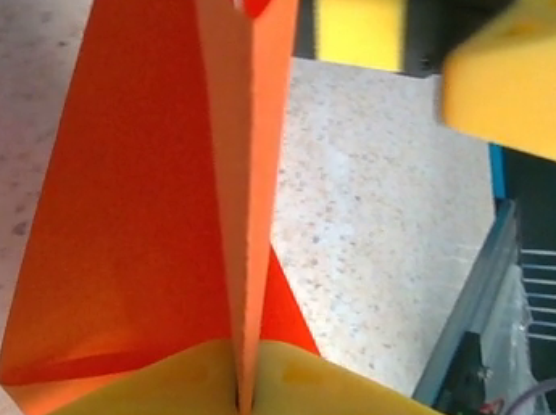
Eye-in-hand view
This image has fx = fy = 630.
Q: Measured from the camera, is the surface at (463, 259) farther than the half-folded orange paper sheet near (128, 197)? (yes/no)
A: yes
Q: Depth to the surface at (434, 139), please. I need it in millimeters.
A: roughly 445 millimetres
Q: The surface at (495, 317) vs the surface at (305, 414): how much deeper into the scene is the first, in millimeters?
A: roughly 544 millimetres
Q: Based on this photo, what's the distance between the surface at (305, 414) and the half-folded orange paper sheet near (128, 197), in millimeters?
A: roughly 59 millimetres
